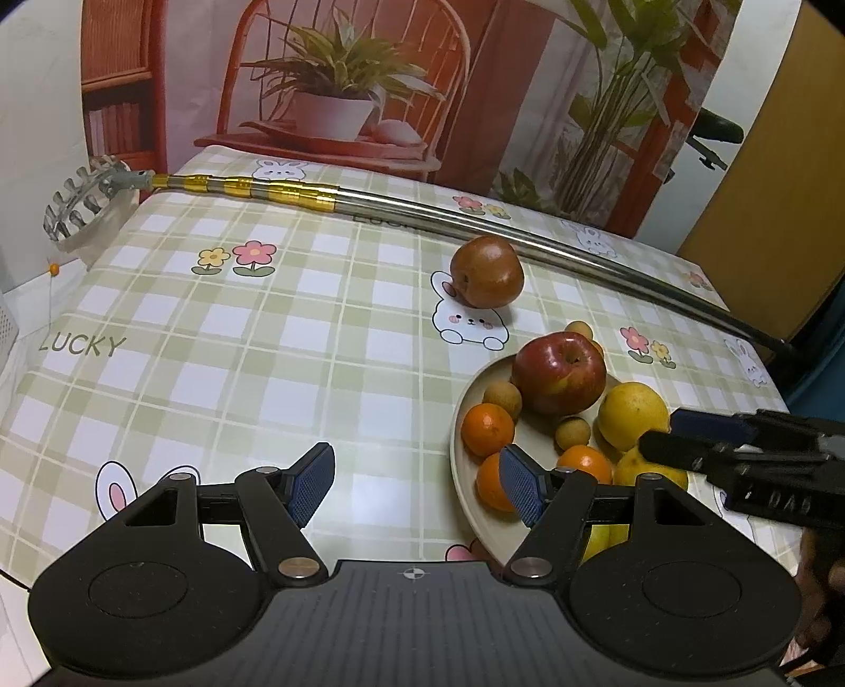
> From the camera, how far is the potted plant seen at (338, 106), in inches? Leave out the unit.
22.8
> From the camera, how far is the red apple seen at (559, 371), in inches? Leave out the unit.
10.0
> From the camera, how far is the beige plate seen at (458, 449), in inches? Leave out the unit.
9.6
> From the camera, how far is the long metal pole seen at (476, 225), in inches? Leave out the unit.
16.6
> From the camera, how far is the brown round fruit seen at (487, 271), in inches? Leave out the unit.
13.0
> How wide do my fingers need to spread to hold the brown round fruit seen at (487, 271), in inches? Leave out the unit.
2.6
